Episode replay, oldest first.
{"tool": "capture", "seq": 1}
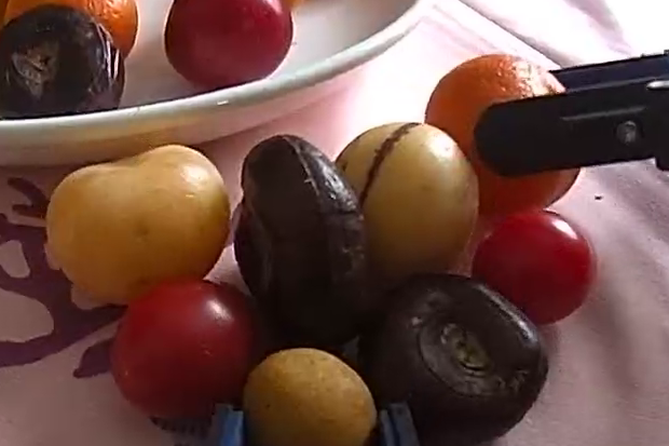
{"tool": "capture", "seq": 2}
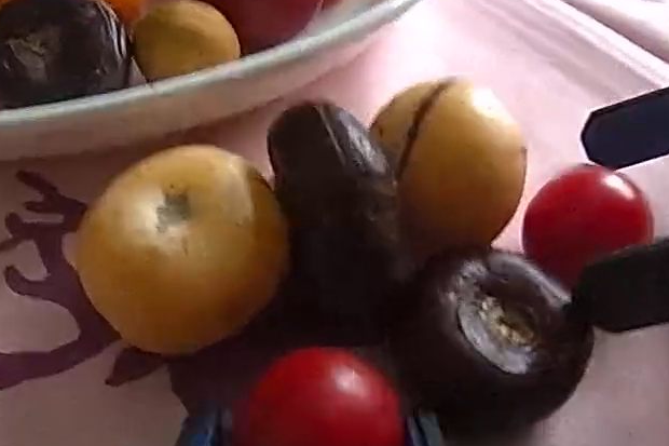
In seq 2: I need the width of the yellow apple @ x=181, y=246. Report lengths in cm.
4.1 cm
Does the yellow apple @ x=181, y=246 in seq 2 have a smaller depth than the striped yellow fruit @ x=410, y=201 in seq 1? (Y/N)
Y
